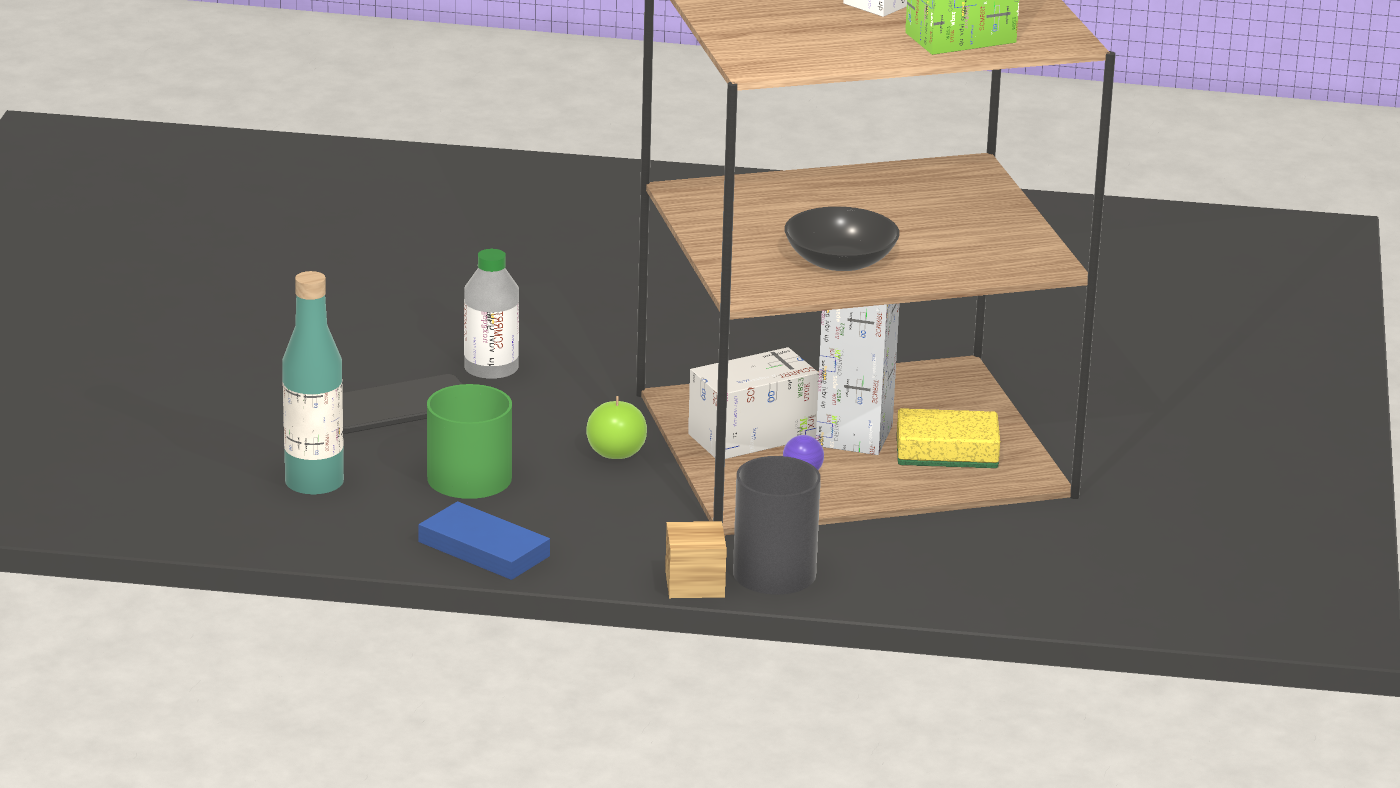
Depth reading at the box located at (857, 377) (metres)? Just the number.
4.09
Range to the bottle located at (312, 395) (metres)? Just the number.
3.98
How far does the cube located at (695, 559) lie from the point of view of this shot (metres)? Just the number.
3.85
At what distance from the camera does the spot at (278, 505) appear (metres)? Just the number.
4.01
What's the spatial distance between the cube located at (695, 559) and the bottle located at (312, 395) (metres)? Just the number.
0.44
